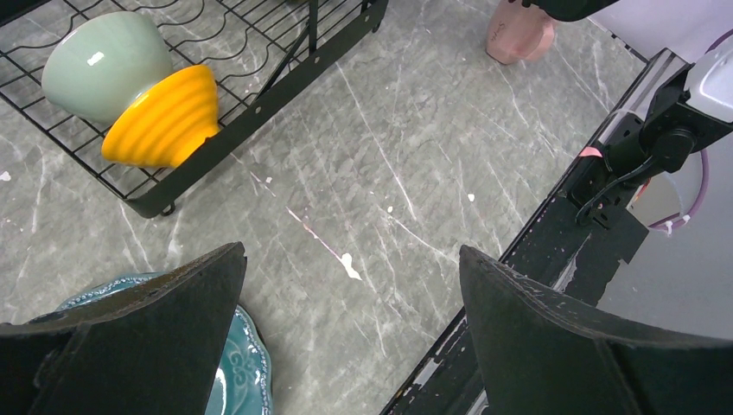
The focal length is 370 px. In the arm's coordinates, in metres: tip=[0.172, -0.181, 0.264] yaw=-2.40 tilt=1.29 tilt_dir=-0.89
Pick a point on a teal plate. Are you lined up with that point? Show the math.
Teal plate: pixel (240, 397)
Where the gripper would land if lowered vertically: (312, 321)
Offset right in the image ~ -0.059 m
Offset up in the image ~ -0.067 m
Image right, in the arm's axes = (cos(yaw), sin(yaw)) = (cos(-2.40), sin(-2.40)) = (-0.737, -0.675)
Image up, in the arm's axes = (-sin(yaw), cos(yaw)) = (0.675, -0.737)
Move = offset right * image right + offset up * image up = -0.059 * (-0.737, -0.675) + (-0.067) * (0.675, -0.737) = (-0.002, 0.089) m
Target = tip + move = (0.172, -0.181) + (-0.002, 0.089) = (0.170, -0.092) m
Distance to move = sqrt((-0.002)**2 + 0.089**2) = 0.089 m
Lined up (within 0.02 m)? 0.089 >= 0.02, so no
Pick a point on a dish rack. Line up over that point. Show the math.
Dish rack: pixel (268, 42)
Where the gripper would land if lowered vertically: (312, 321)
Offset right in the image ~ -0.078 m
Offset up in the image ~ 0.336 m
Image right, in the arm's axes = (cos(yaw), sin(yaw)) = (cos(-2.40), sin(-2.40)) = (-0.737, -0.675)
Image up, in the arm's axes = (-sin(yaw), cos(yaw)) = (0.675, -0.737)
Move = offset right * image right + offset up * image up = -0.078 * (-0.737, -0.675) + 0.336 * (0.675, -0.737) = (0.284, -0.195) m
Target = tip + move = (0.172, -0.181) + (0.284, -0.195) = (0.456, -0.376) m
Distance to move = sqrt(0.284**2 + (-0.195)**2) = 0.345 m
Lined up before the move (within 0.02 m)? 0.345 >= 0.02, so no
